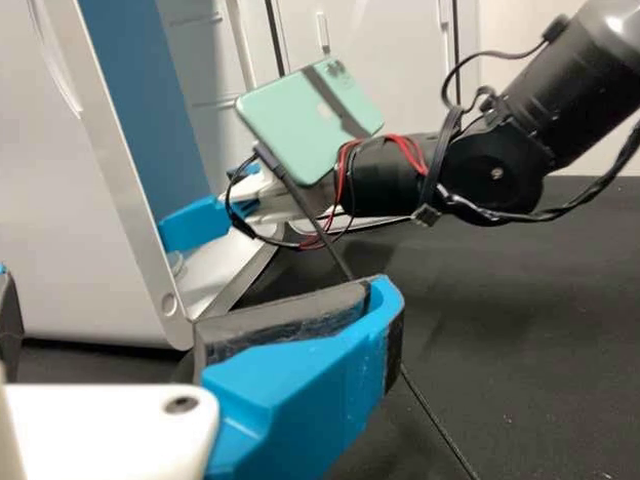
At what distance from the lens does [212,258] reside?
527mm

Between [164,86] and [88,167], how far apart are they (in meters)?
0.227

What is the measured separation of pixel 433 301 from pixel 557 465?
180mm

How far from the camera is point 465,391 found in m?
0.321

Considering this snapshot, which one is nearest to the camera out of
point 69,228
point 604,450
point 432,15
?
point 604,450

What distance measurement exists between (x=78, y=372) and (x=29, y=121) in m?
0.224

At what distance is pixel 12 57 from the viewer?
29.6 cm

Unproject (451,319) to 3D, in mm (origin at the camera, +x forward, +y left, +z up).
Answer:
(396, -113, -69)

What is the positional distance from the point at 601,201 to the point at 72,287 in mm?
569

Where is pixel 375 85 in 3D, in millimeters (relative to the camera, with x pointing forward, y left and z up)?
(542, -66, 181)

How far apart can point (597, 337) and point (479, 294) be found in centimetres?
9.9

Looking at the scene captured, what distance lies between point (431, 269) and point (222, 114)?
0.295 metres

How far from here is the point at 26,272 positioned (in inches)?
15.32

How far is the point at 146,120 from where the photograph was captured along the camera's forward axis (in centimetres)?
49.2

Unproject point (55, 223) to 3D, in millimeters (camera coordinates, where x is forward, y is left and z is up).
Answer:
(353, 200, 13)

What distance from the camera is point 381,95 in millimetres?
547

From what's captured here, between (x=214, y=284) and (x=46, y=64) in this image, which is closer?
(x=46, y=64)

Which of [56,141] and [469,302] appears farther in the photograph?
[469,302]

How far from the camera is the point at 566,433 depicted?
0.279m

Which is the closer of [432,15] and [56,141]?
[56,141]

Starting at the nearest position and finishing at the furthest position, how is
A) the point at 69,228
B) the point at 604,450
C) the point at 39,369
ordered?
the point at 604,450 → the point at 69,228 → the point at 39,369

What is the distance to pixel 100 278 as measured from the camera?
0.369 meters

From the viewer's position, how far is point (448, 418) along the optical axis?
30.3cm
